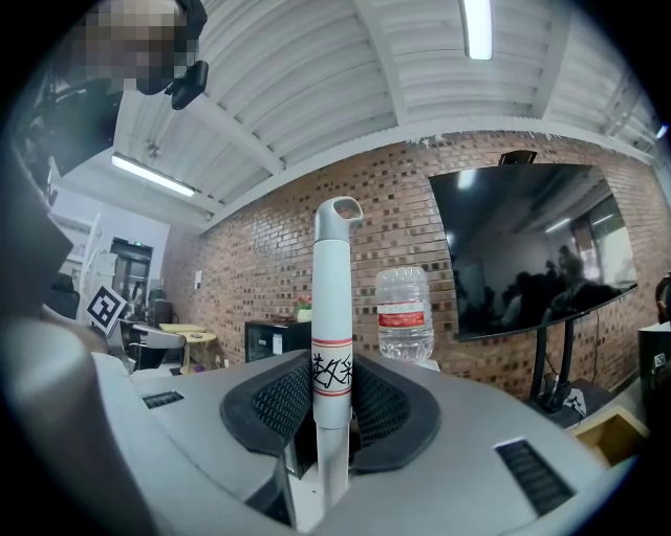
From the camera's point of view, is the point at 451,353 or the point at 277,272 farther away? The point at 277,272
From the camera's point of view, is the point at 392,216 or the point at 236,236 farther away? The point at 236,236
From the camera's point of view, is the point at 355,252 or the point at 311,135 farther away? The point at 311,135
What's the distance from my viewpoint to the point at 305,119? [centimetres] 139 cm
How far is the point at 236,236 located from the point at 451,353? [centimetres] 263 cm
